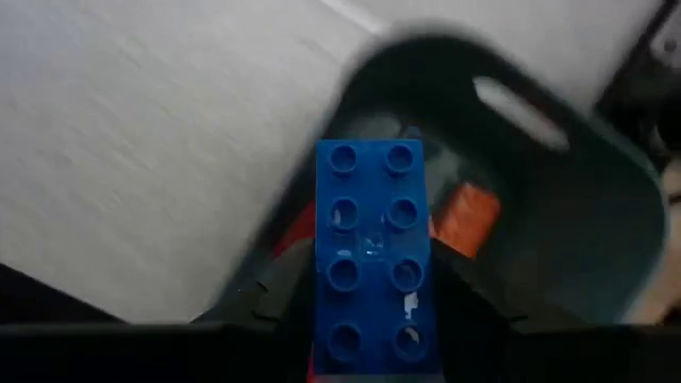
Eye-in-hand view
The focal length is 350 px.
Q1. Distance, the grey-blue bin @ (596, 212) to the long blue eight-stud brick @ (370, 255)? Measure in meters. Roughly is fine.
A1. 0.19 m

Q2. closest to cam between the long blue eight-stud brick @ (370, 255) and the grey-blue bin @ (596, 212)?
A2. the long blue eight-stud brick

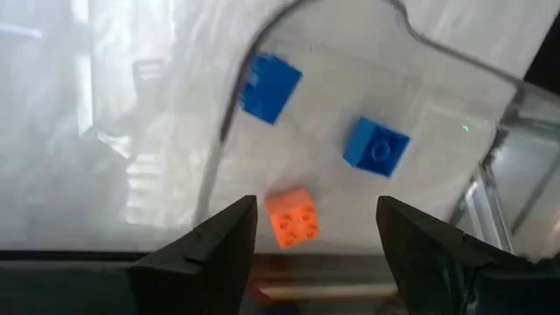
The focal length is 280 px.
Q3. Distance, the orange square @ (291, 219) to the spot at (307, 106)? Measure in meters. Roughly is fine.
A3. 0.08 m

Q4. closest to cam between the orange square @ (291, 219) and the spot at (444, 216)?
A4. the orange square @ (291, 219)

